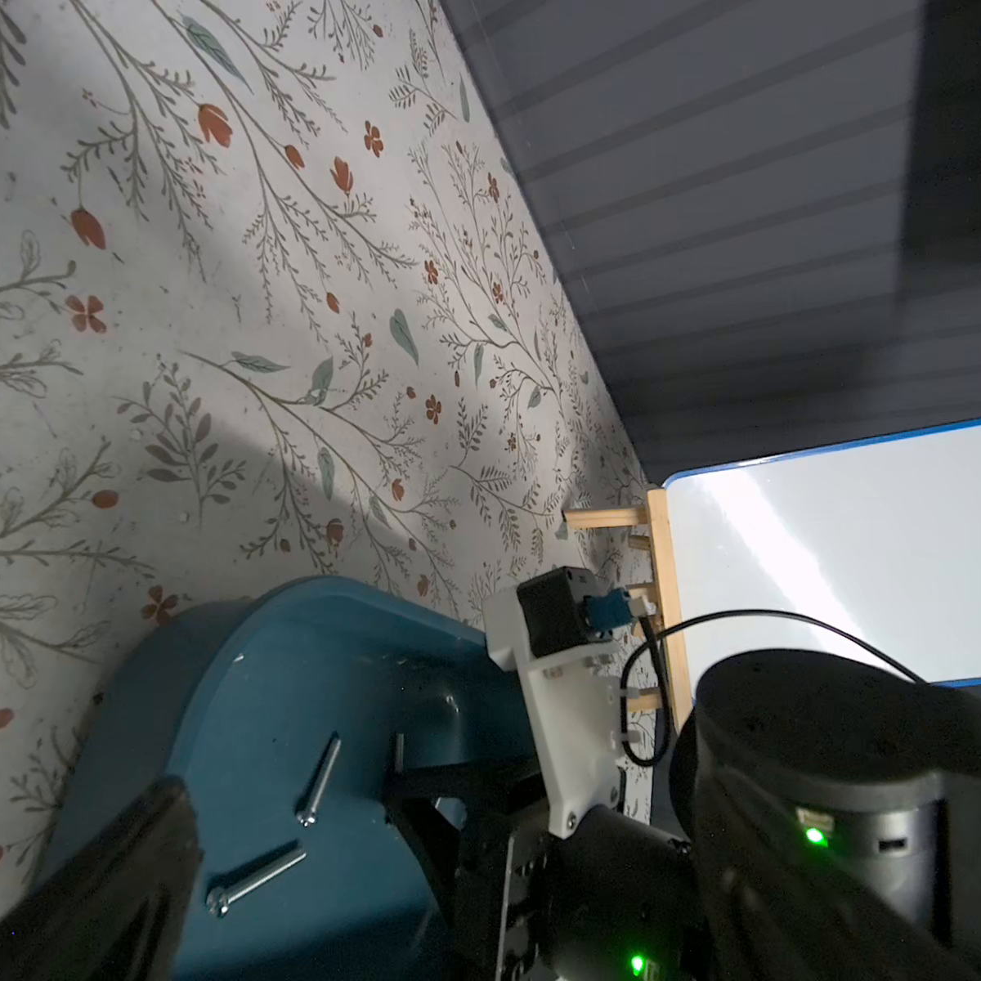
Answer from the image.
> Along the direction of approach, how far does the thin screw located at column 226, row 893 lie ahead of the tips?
5.1 cm
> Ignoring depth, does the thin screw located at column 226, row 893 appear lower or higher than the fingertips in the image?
lower
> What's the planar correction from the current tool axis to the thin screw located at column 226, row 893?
7.5 cm to the left; 11.9 cm down
